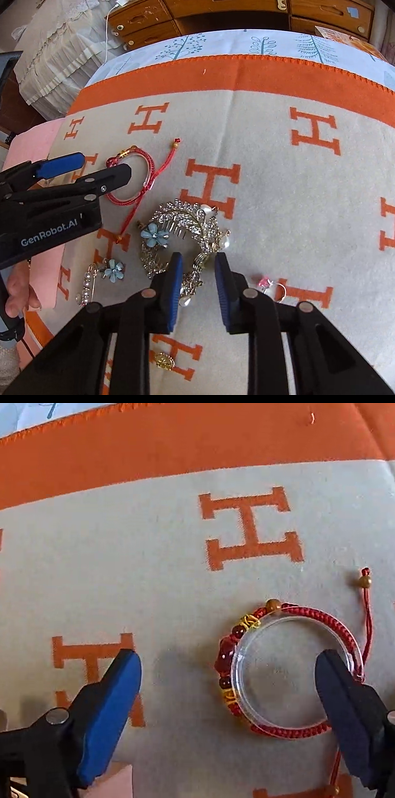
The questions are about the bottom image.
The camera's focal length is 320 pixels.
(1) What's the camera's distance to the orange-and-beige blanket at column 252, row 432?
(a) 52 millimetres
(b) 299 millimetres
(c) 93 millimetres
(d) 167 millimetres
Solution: (d)
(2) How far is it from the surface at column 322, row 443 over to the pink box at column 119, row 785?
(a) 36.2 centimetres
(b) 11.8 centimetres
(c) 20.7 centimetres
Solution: (c)
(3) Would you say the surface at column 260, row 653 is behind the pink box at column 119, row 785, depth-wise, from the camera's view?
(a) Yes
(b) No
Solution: (a)
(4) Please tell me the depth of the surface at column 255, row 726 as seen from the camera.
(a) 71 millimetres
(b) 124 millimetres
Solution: (b)
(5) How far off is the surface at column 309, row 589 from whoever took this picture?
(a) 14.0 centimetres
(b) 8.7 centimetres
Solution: (a)
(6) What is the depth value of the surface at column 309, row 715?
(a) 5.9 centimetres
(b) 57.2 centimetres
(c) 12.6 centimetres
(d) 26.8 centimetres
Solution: (c)
